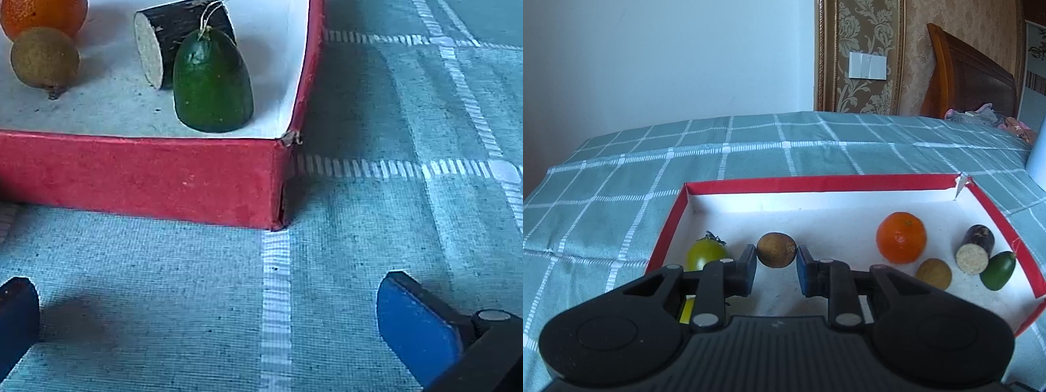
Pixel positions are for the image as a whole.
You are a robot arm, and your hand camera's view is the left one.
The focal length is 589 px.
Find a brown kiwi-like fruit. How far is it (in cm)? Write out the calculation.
Position in the image: (45, 59)
Opposite edges: (38, 88), (52, 29)
Span in the image = √((52 - 38)² + (88 - 29)²) = 61 px
Real span ≈ 2.6 cm
Distance from the camera = focal length · real span / span in the image = 589 · 2.6 / 61 = 25.1 cm
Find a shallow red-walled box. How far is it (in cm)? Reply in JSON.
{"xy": [89, 164], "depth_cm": 17.0}
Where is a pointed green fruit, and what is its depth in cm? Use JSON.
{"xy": [212, 81], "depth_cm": 20.8}
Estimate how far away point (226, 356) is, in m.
0.144
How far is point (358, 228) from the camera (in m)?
0.180
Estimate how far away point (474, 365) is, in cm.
7.2
